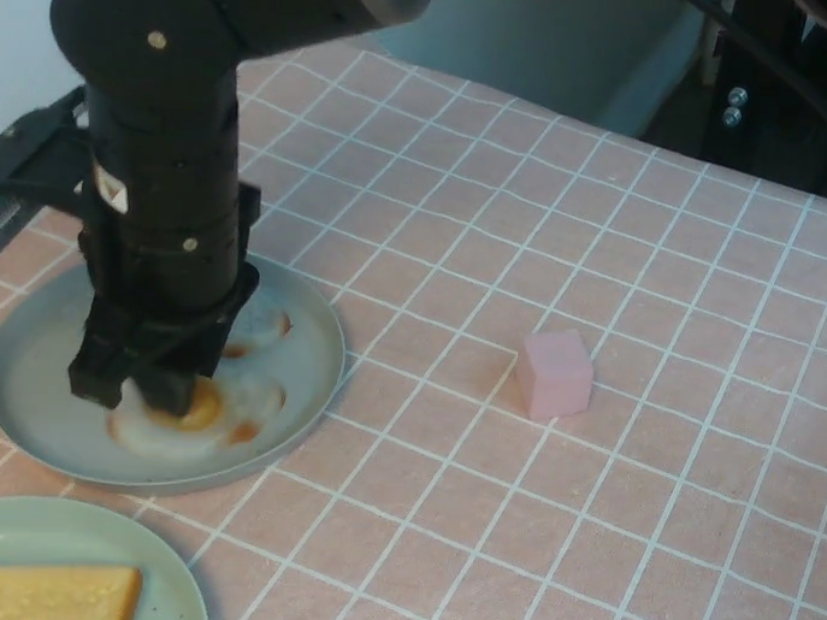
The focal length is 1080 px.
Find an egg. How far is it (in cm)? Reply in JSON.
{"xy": [237, 399], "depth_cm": 62.3}
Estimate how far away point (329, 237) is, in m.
0.747
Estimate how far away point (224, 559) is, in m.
0.551
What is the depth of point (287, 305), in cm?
67.6
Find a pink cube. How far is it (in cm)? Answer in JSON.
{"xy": [554, 371], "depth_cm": 62.6}
